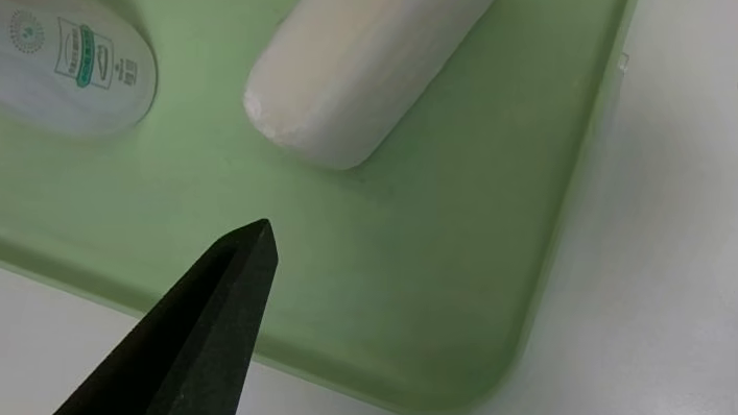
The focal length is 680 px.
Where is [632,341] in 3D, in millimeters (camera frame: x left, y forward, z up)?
(-90, 218, -45)

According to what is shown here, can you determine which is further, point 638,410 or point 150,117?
point 150,117

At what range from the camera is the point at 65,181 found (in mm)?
287

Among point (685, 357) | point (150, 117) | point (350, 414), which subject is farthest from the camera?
point (150, 117)

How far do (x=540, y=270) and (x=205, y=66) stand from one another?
146 mm

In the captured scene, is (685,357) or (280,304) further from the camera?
(280,304)

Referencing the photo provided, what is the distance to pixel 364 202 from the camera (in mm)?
248

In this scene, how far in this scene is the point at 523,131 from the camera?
0.232m

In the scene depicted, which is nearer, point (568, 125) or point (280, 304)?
point (568, 125)

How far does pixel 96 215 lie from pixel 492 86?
6.33 inches

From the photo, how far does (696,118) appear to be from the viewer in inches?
8.51

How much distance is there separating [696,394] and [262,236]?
16.8 centimetres

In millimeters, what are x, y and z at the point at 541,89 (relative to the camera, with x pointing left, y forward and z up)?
(-60, 231, 41)

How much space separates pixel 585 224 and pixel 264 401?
0.136 m

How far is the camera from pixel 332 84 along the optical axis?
191 millimetres

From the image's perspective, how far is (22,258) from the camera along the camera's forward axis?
29.1cm

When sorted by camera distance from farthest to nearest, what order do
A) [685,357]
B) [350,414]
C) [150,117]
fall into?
1. [150,117]
2. [350,414]
3. [685,357]

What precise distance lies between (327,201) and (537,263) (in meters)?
0.079

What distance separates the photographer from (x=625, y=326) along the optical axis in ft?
0.718

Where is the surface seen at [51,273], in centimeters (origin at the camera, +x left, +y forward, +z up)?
(12.3, 28.7, -2.7)

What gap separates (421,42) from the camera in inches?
8.08

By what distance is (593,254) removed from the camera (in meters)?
0.224

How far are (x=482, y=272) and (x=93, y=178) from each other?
0.157 meters
